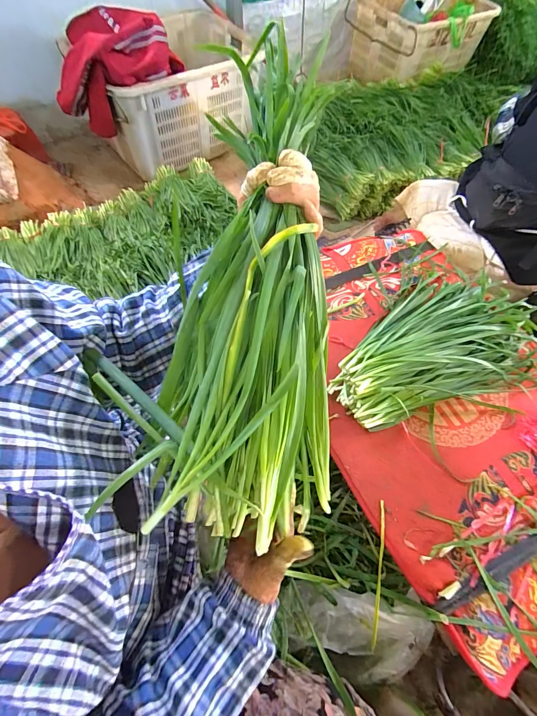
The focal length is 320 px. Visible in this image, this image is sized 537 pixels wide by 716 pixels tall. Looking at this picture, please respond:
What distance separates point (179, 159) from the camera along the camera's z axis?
1366mm

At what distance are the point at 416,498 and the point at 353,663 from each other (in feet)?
0.902

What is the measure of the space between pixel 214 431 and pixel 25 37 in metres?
2.126

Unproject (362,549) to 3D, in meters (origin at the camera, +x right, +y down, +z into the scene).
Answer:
(0.170, 0.343, 0.572)

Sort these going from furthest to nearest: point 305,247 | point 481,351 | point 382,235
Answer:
point 382,235 → point 481,351 → point 305,247

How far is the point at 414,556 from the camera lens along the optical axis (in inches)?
18.26

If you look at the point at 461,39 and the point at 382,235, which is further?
the point at 461,39

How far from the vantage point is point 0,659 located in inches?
6.84

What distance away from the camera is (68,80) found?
1.169 meters

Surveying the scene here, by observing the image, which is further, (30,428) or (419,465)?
(419,465)

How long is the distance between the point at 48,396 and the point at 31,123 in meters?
2.042

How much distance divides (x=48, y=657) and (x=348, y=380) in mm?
467

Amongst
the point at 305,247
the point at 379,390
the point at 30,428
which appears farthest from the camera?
the point at 379,390

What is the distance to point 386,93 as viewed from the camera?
1.538 metres

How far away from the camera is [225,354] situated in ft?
0.834

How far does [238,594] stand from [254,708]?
5.28 inches

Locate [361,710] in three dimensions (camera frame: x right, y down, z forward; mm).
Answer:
(98, 370, 335)

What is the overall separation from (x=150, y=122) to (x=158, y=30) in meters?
0.264

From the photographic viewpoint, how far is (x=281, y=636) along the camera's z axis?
44.3cm

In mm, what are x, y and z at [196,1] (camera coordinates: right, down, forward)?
(-387, -1908, 1707)

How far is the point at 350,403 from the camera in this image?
21.90 inches

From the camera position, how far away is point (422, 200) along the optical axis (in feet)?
3.472

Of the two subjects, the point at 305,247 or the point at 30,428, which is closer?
the point at 30,428
